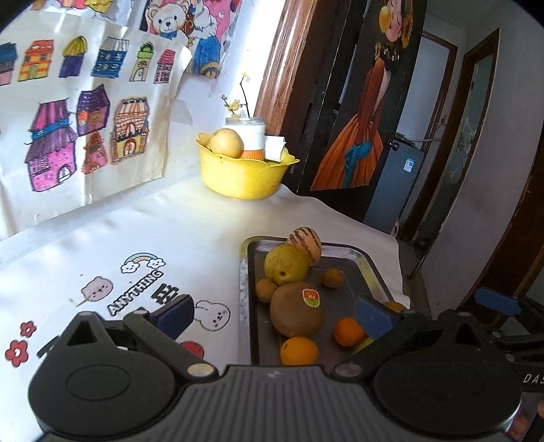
### If I'm looking through this camera, how far away is pixel (x=254, y=177)?
approximately 45.7 cm

### Would you say pixel (x=372, y=312) is behind pixel (x=192, y=90), depth-wise, from the camera's view?
no

### Report the depth value at pixel (x=67, y=238).
approximately 26.6 cm

### Please determine whether pixel (x=275, y=102) is closer to the camera than pixel (x=450, y=256).
yes

### Checking: how far is pixel (x=309, y=85) from my camera right now?
approximately 62.9 cm

### Estimate the distance that separates pixel (x=67, y=238) and pixel (x=275, y=102).
approximately 51.3 cm

